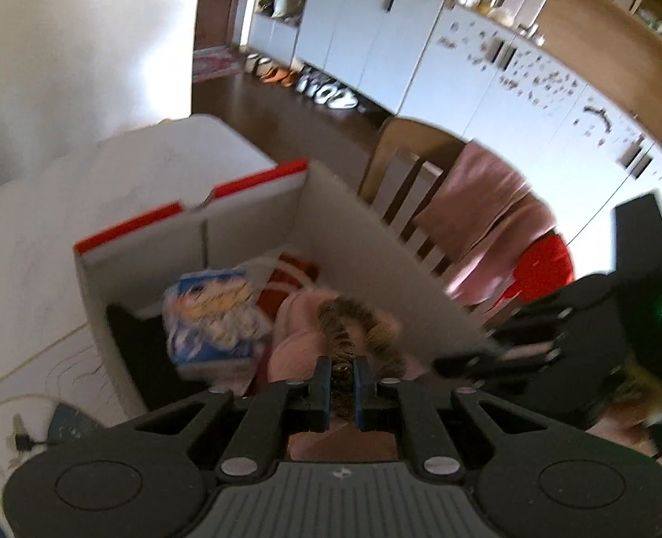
Measured from the camera, the closer of the point at (123, 446) and the point at (401, 130) is the point at (123, 446).
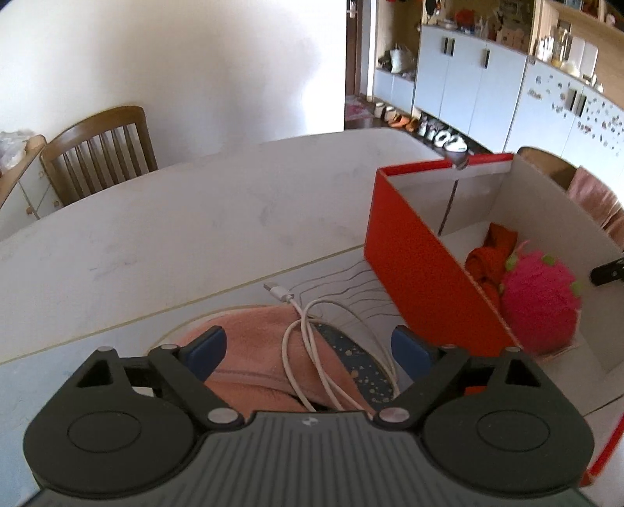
Measured from the camera, the closer of the point at (479, 43) and the point at (356, 12) is the point at (479, 43).
